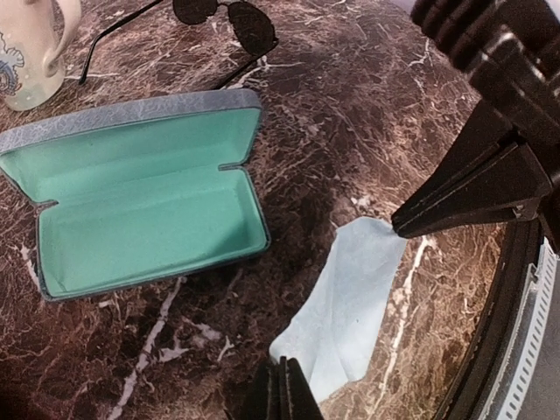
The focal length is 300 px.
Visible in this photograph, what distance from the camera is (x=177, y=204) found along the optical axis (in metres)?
0.21

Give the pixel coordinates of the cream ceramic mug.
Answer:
[26,52]

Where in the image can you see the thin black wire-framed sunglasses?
(253,29)

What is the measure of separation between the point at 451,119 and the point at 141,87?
0.37m

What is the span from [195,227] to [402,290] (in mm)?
170

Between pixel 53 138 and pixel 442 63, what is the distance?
521 millimetres

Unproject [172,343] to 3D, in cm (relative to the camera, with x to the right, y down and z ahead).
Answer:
(-6.5, 8.6, 17.5)

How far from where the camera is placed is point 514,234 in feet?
0.94

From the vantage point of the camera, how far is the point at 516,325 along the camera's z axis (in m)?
0.24

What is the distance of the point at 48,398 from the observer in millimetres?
136

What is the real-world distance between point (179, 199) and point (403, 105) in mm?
274

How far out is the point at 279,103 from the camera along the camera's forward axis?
27.2 centimetres

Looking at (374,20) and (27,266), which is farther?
(374,20)

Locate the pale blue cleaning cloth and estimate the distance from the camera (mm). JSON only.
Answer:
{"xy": [351, 297], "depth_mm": 141}

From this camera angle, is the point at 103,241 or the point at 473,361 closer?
the point at 103,241

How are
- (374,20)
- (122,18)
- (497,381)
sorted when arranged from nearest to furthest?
(497,381) → (122,18) → (374,20)

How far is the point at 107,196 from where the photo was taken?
7.30 inches

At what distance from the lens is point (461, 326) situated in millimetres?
225

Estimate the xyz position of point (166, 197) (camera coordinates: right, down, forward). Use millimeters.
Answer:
(-77, -10, 209)

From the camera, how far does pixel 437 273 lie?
0.24 m
